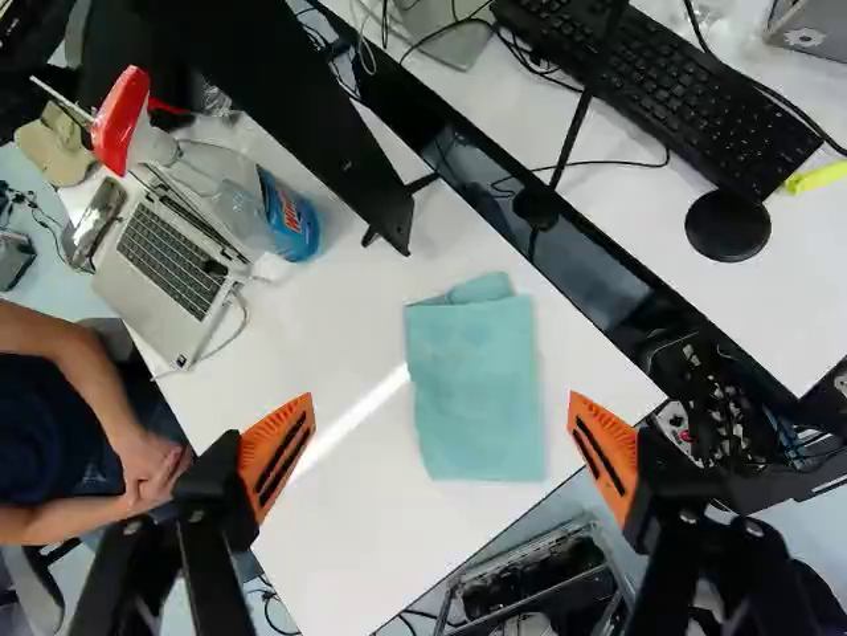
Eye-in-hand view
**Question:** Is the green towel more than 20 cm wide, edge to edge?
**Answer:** no

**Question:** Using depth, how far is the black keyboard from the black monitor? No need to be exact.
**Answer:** about 45 cm

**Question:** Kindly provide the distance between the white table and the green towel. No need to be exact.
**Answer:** about 34 cm

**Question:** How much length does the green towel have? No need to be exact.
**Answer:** about 26 cm

